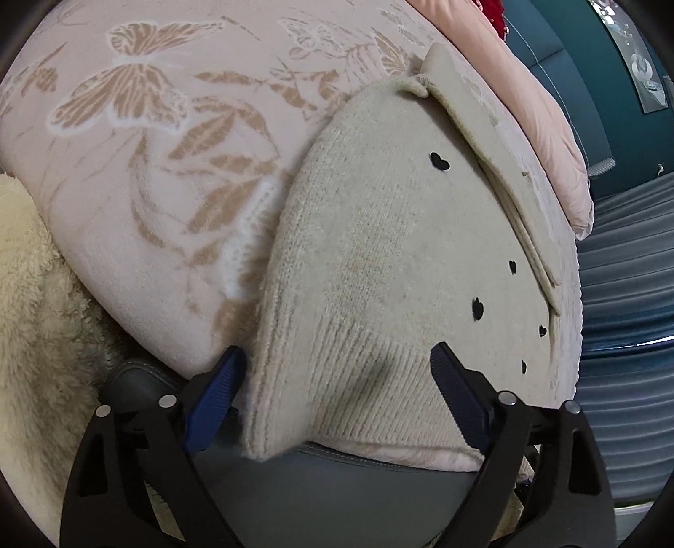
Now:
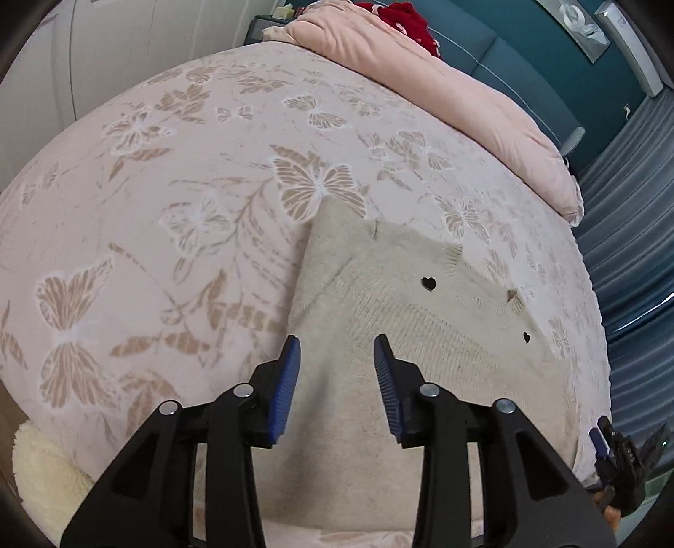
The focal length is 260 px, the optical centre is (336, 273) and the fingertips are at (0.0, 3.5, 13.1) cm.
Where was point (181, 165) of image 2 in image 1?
[298, 3]
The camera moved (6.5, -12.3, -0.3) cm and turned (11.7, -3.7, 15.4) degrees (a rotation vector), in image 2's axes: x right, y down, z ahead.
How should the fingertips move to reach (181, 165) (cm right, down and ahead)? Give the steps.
Same point in image 1: (298, 3)
Lens distortion: too large to triangulate
Depth by eye ≈ 22.7 cm
Right of the camera ≈ -16.7 cm
Down from the camera ≈ -11.7 cm
Offset = (right, down, depth) - fingertips = (-16.7, -11.7, 22.7) - (0.0, 3.5, 13.1) = (-16.7, -15.2, 9.6) cm
If I closed now, would that point be between the fingertips? no
